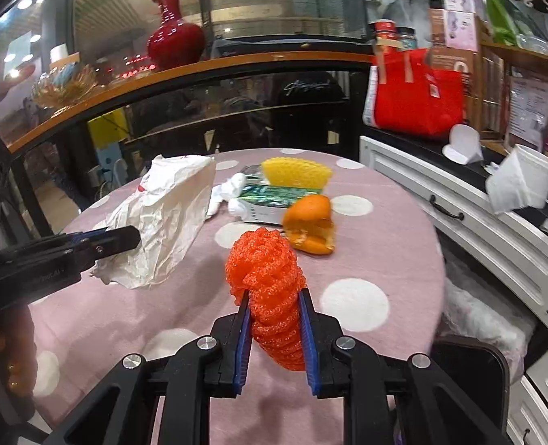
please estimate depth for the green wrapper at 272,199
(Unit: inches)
It's roughly 13.3 inches from the lens.
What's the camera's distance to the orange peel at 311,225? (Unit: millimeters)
The camera is 282 millimeters from the orange peel at 311,225.
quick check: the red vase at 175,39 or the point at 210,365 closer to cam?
The nearer one is the point at 210,365.
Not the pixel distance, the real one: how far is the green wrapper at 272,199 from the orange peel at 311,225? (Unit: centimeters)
My estimate is 8.0 centimeters.
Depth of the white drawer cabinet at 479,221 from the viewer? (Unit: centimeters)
39.6 centimeters or so.
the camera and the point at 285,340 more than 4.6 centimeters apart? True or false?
True
